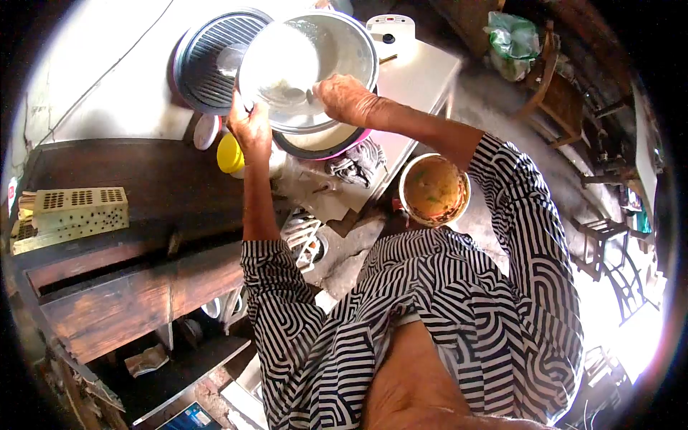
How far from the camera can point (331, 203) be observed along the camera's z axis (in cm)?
65.9

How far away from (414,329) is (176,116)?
854 mm

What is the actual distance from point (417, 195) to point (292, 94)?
0.805 metres

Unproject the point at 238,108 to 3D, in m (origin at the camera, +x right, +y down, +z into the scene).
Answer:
(-0.130, -0.152, 0.246)

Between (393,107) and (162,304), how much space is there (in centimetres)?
59.4

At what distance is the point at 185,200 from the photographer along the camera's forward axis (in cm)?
41.8

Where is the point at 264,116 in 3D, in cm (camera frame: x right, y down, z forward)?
(-9.7, -14.3, 26.5)

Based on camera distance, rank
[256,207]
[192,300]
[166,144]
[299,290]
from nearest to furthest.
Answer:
[256,207] < [299,290] < [192,300] < [166,144]

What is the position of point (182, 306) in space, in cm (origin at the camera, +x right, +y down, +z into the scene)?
(-40.6, 22.5, 44.5)

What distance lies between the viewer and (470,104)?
920mm

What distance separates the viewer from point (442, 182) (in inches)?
38.80

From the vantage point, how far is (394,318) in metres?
0.210

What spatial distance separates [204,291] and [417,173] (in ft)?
3.277

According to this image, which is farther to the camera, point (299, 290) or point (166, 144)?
point (166, 144)

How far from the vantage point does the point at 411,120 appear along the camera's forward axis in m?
0.236

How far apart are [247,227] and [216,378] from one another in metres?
1.217

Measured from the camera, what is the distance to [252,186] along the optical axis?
28.8 centimetres

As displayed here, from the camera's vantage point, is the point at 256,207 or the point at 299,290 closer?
the point at 256,207

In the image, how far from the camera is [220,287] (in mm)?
574

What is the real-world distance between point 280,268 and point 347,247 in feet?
3.519

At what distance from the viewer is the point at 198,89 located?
0.479 meters

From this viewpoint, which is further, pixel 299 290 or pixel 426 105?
pixel 426 105

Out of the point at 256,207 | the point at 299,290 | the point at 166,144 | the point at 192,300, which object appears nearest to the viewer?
the point at 256,207
